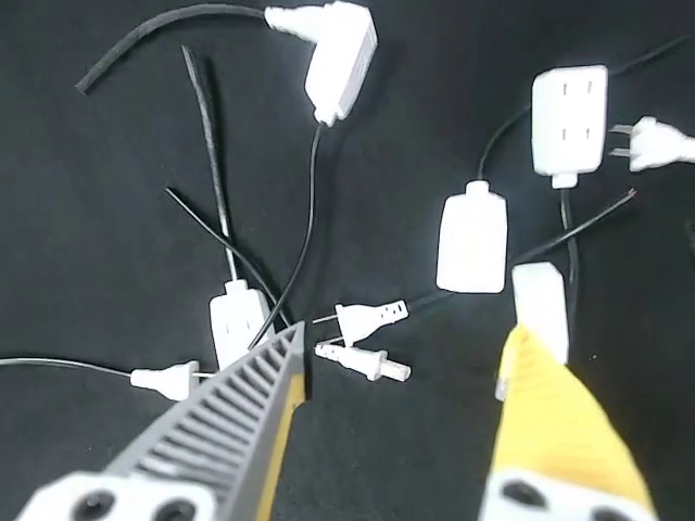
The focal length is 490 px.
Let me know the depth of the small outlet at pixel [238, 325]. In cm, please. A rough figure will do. Approx. 27 cm.
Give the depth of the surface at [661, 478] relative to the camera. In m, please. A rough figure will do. Approx. 0.27 m.
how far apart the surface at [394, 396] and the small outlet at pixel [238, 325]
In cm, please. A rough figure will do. Approx. 10 cm.
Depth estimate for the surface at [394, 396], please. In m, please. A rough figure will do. Approx. 0.28 m.
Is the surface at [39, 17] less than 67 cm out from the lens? Yes.
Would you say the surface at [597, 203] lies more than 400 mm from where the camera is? No.
